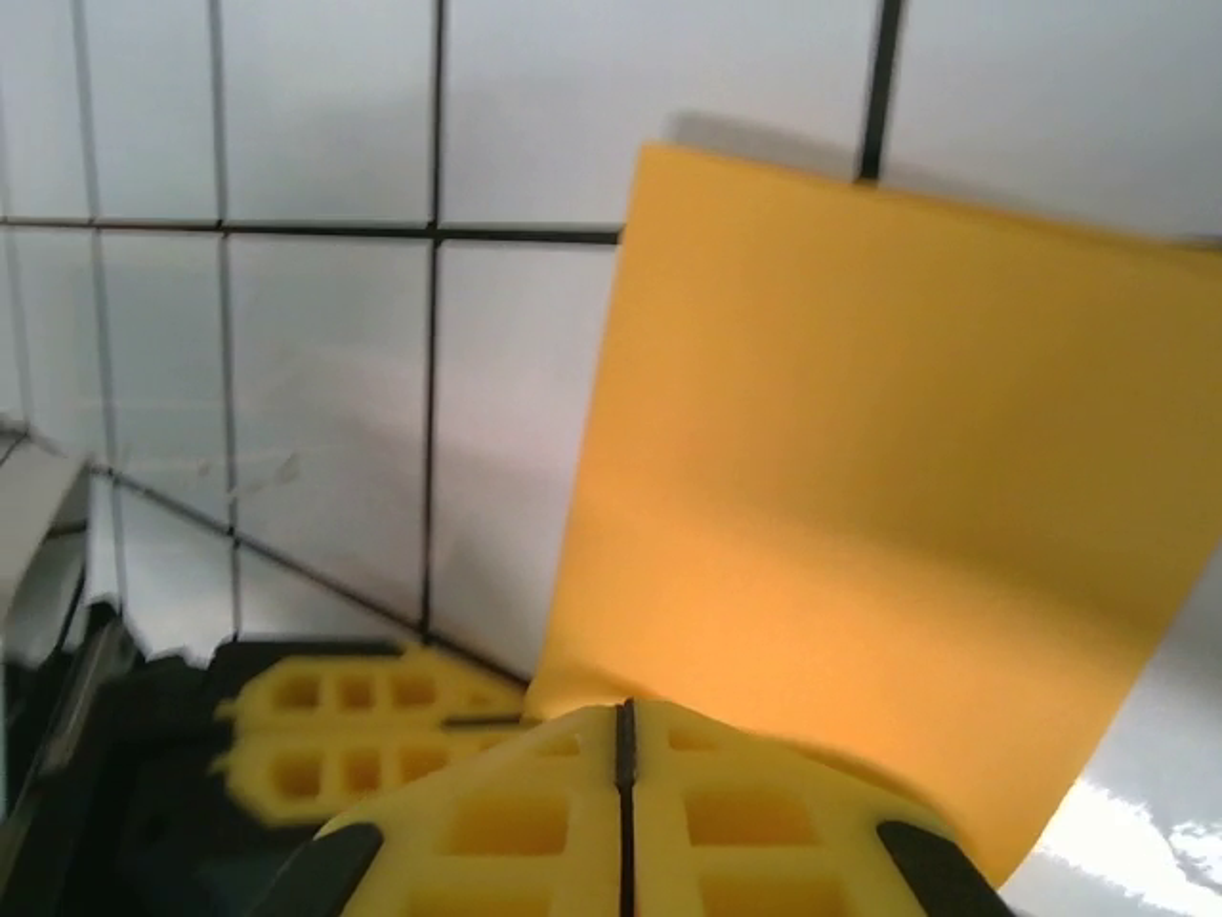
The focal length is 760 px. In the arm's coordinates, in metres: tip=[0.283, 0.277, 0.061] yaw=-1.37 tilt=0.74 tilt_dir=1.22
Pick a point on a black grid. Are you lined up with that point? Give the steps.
Black grid: pixel (510, 234)
Going straight down, the gripper lands at: (798, 637)
Error right in the image ≈ -0.063 m
Error up in the image ≈ 0.076 m
Image right, in the arm's axes = (cos(yaw), sin(yaw)) = (cos(-1.37), sin(-1.37)) = (0.199, -0.980)
Image up, in the arm's axes = (-sin(yaw), cos(yaw)) = (0.980, 0.199)
Move = error right · image right + error up · image up = -0.063 · (0.199, -0.980) + 0.076 · (0.980, 0.199) = (0.062, 0.077) m
New position = tip + move = (0.283, 0.277) + (0.062, 0.077) = (0.345, 0.354) m
Length of the move = √(0.062² + 0.077²) = 0.099 m
Lined up (within 0.02 m)? 0.099 ≥ 0.02, so no
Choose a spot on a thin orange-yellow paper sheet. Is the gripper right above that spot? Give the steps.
Thin orange-yellow paper sheet: pixel (898, 514)
Going straight down, the gripper lands at: (798, 637)
Error right in the image ≈ 0.017 m
Error up in the image ≈ 0.023 m
Image right, in the arm's axes = (cos(yaw), sin(yaw)) = (cos(-1.37), sin(-1.37)) = (0.199, -0.980)
Image up, in the arm's axes = (-sin(yaw), cos(yaw)) = (0.980, 0.199)
Move = error right · image right + error up · image up = 0.017 · (0.199, -0.980) + 0.023 · (0.980, 0.199) = (0.026, -0.012) m
New position = tip + move = (0.283, 0.277) + (0.026, -0.012) = (0.309, 0.265) m
Length of the move = √(0.026² + (-0.012)²) = 0.029 m
Lined up (within 0.02 m)? 0.029 ≥ 0.02, so no
